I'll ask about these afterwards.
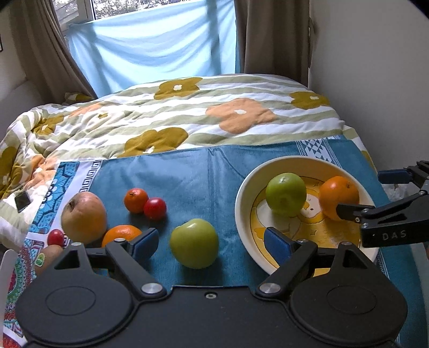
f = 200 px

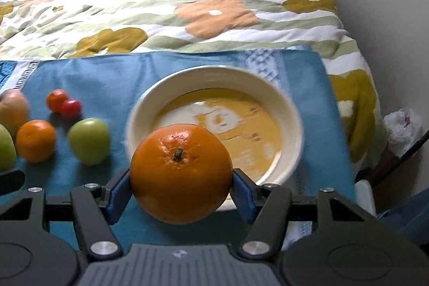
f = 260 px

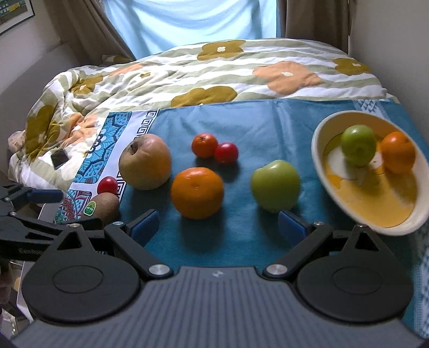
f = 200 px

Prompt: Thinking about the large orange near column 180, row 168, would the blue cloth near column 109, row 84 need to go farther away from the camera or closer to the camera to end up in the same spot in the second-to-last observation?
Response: closer

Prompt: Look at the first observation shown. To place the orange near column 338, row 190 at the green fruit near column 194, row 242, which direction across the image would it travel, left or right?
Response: left

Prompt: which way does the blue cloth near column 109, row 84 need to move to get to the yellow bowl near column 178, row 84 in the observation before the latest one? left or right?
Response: right

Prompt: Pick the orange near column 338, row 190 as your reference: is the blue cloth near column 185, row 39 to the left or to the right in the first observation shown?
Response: left

